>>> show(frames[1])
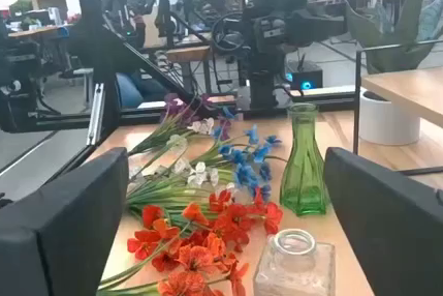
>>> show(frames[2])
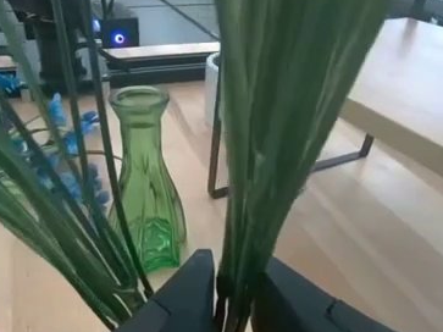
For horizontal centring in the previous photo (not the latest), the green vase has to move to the left.
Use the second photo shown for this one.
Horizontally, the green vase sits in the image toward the left.
